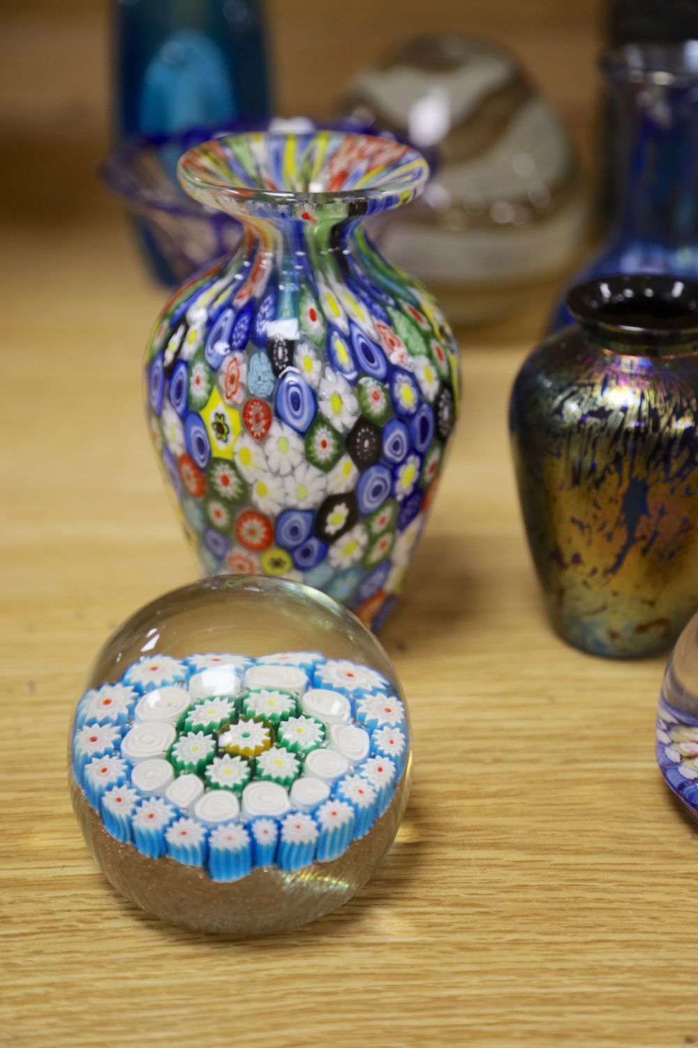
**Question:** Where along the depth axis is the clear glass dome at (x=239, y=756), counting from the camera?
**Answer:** around 373 millimetres

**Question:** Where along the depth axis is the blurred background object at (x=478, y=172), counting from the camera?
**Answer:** around 583 millimetres

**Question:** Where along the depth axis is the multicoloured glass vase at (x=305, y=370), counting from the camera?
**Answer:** around 412 millimetres

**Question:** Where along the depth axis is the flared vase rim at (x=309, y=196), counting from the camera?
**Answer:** around 405 millimetres

